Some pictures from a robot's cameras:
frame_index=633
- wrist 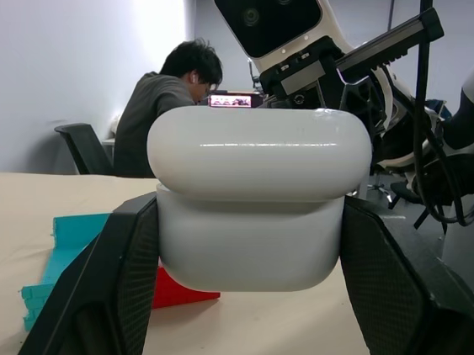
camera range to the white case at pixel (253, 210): 8.6 cm
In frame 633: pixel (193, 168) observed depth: 7.8 cm
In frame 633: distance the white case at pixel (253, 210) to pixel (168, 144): 2.7 cm
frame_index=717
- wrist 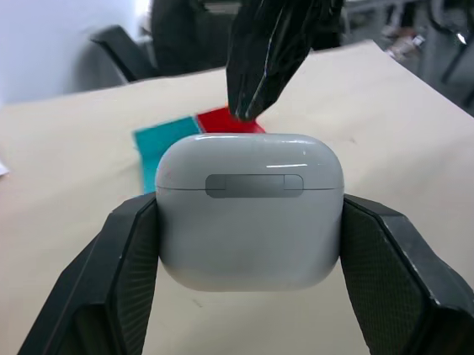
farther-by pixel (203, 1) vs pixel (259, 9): 7.6 cm
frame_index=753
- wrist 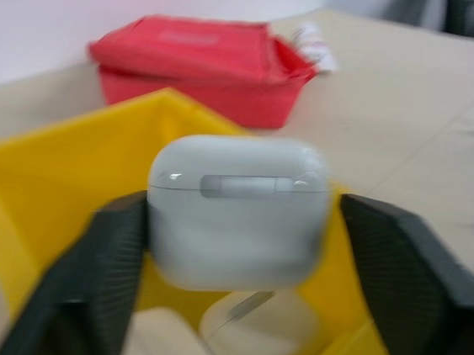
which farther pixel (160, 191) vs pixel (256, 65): Pixel (256, 65)
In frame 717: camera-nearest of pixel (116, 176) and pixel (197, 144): Pixel (197, 144)
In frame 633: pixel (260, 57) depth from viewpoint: 16.7 cm
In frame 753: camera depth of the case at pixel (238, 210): 8.8 cm
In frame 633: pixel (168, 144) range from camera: 8.0 cm
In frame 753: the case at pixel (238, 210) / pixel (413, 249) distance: 4.1 cm
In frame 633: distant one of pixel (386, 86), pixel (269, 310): Pixel (269, 310)
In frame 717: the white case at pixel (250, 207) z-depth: 8.8 cm
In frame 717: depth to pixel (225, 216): 8.8 cm
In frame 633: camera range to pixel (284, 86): 17.3 cm
